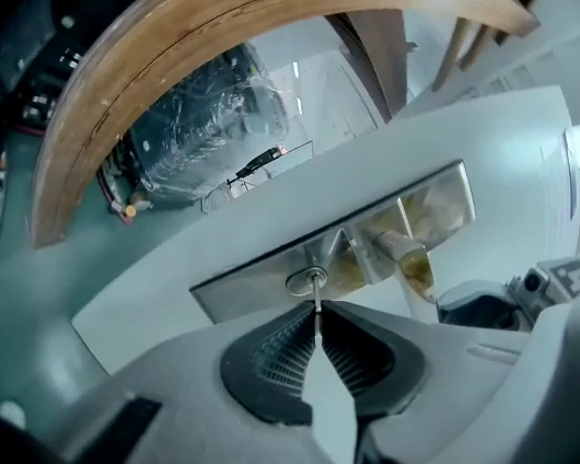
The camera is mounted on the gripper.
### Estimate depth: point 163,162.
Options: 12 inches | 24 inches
24 inches

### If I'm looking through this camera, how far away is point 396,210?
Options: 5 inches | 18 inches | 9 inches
5 inches

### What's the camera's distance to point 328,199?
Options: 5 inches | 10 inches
5 inches

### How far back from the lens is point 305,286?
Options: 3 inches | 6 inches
6 inches

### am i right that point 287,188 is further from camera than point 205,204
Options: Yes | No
No

